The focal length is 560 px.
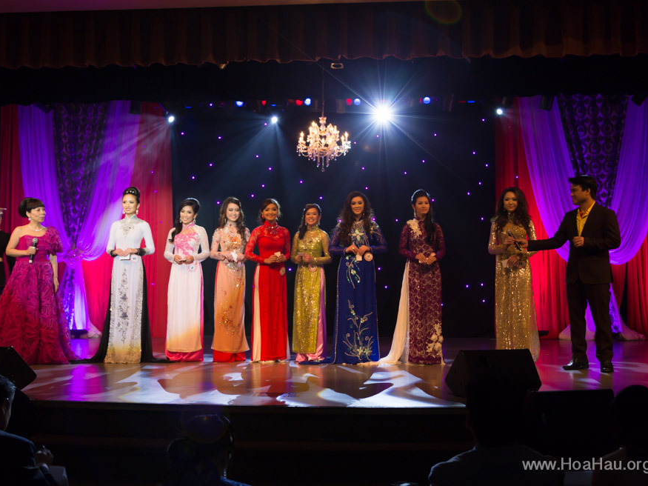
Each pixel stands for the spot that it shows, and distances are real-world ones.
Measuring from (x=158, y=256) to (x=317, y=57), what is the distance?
4644mm

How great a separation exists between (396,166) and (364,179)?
1.62ft

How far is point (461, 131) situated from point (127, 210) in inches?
191

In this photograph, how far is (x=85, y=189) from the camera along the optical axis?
7.81 metres

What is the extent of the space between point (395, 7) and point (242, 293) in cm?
303

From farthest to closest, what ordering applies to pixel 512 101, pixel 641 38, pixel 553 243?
pixel 512 101
pixel 553 243
pixel 641 38

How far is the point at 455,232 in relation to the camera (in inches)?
315

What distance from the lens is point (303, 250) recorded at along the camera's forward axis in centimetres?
566

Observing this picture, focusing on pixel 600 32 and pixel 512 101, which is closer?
pixel 600 32

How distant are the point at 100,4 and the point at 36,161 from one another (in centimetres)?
419

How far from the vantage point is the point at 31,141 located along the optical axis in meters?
7.83

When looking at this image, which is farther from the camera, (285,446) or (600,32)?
(600,32)

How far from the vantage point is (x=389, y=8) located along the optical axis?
4.42 metres

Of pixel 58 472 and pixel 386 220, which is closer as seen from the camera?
pixel 58 472

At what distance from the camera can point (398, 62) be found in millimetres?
5827

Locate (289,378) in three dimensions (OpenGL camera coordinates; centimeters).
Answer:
(-28, -112, -460)

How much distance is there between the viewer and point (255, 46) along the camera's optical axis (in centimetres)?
442

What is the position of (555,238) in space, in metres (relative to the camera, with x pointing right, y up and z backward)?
(2.11, 0.04, -5.13)

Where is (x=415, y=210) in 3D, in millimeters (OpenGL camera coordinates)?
(929, 334, -5659)

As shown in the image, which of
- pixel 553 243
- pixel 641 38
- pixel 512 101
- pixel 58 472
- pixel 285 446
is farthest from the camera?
pixel 512 101

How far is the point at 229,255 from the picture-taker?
5632mm

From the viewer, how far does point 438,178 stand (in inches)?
316

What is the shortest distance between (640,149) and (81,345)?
7.61 metres
